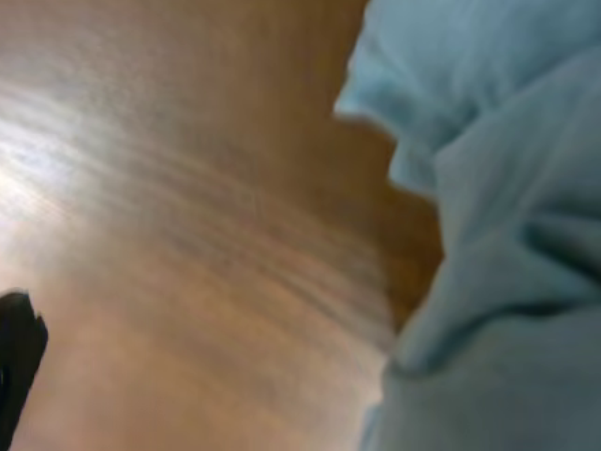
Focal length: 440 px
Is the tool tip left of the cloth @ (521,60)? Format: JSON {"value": true}
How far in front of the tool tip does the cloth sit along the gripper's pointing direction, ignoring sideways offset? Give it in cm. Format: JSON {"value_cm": 4.8}
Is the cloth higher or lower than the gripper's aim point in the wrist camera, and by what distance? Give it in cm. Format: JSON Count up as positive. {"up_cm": 5.7}
